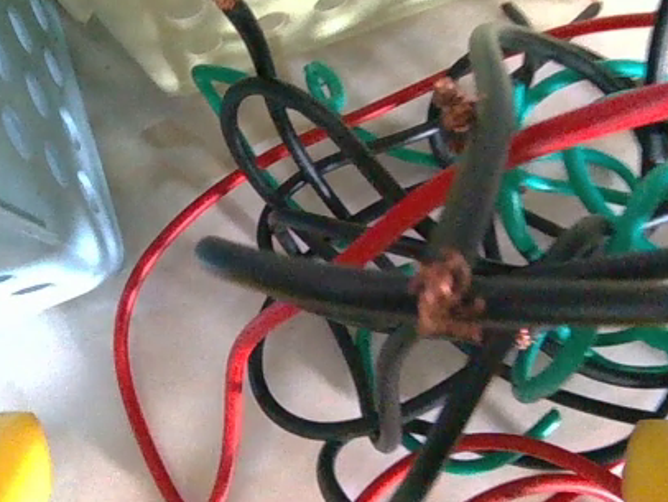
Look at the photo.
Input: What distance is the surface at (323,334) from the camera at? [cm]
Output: Approximately 14.7 cm
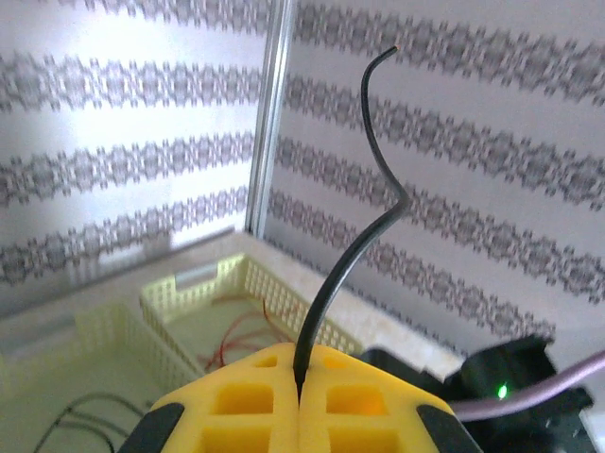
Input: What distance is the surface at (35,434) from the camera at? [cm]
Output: Approximately 42.1 cm
